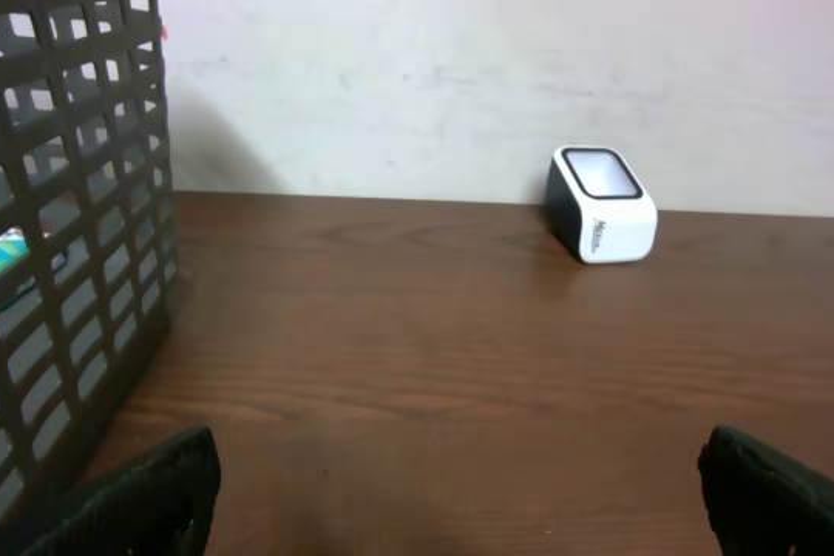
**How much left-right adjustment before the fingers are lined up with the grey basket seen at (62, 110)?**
Left 6.6 inches

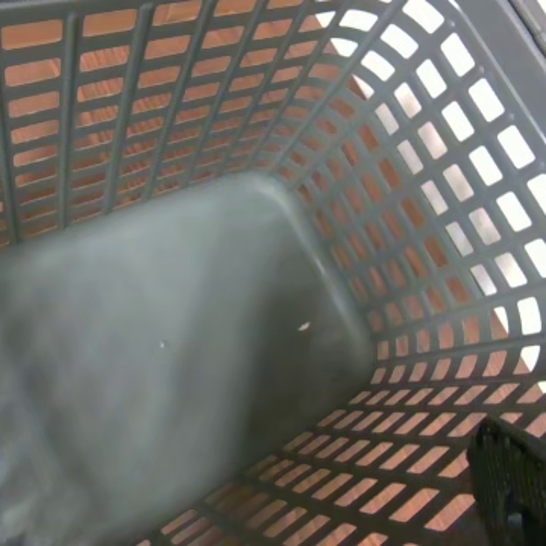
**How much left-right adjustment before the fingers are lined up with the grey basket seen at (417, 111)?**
Right 5.4 inches

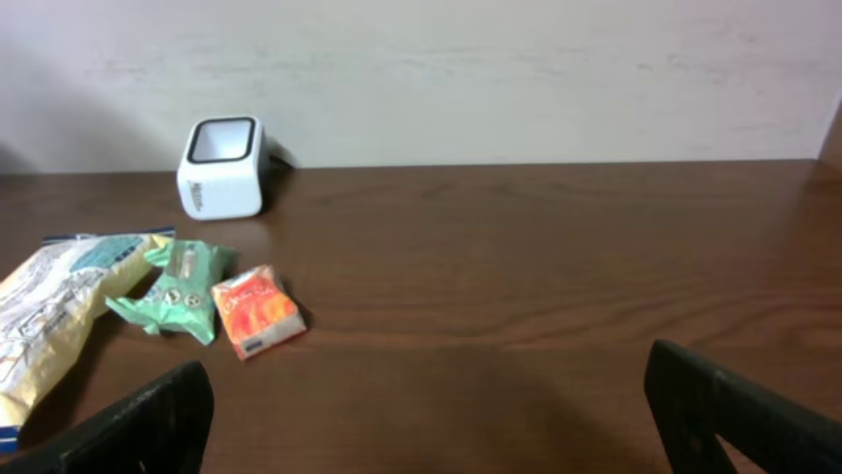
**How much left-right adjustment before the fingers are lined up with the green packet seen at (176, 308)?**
Left 7.3 inches

